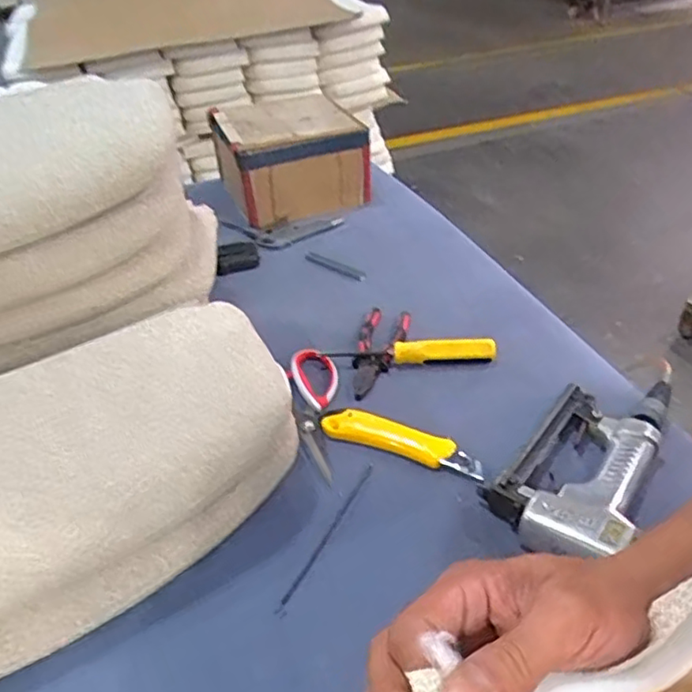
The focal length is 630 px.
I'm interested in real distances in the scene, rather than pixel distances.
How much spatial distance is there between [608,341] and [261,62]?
138.4 cm

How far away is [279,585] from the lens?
19.96 inches

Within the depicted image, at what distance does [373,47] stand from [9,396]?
166.9 centimetres

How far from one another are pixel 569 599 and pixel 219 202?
104.8 centimetres

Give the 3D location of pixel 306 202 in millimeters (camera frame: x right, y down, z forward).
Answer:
(-61, -224, 979)

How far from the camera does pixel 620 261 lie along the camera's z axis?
224.0cm

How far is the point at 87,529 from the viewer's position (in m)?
0.452

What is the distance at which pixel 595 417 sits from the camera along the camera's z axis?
2.015ft

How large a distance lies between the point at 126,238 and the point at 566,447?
1.517ft

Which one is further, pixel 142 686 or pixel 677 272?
pixel 677 272

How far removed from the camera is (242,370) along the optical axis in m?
0.538

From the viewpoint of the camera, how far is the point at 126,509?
46.0 centimetres

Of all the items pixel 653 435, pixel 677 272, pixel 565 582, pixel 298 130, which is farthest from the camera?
pixel 677 272

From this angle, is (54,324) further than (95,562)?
Yes

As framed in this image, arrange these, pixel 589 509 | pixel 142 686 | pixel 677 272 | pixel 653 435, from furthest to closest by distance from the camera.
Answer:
pixel 677 272 → pixel 653 435 → pixel 589 509 → pixel 142 686

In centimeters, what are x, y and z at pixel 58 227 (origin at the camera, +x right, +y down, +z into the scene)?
(-25.5, -10.5, 55.6)

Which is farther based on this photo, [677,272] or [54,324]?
[677,272]

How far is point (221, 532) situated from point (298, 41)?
5.169 feet

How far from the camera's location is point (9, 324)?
609mm

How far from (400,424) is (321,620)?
0.686 ft

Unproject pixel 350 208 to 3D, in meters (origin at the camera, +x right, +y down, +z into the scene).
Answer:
(0.007, -0.222, 1.011)

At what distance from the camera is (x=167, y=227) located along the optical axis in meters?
0.614

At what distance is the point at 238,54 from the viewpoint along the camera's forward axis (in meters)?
1.727
